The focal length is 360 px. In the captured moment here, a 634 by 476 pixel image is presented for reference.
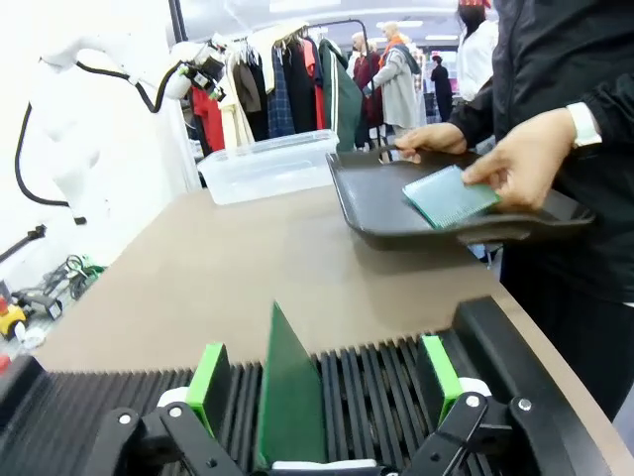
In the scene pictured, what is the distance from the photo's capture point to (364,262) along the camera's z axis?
43.6 centimetres

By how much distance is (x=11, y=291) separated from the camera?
865 millimetres

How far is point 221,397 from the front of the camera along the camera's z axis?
12.2cm

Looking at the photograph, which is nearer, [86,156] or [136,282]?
[136,282]

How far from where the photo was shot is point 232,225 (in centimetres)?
65.6

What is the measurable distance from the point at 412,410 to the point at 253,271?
0.303m

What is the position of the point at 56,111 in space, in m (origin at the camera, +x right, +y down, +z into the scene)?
(-0.696, -0.360, 0.726)

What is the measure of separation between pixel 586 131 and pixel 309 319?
34.5cm

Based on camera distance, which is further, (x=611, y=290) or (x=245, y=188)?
(x=245, y=188)

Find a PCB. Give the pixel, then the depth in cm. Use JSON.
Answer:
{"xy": [289, 398], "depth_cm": 18.2}

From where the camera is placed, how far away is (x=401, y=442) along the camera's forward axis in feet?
0.640

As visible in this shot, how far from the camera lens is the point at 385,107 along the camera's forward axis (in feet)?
10.012

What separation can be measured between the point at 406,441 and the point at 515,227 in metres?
0.213

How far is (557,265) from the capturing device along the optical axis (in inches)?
15.38

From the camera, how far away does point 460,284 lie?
352 millimetres

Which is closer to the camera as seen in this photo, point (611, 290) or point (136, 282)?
point (611, 290)

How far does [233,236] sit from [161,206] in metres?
1.538

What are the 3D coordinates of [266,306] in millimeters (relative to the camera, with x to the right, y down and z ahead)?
(-54, 65, 379)
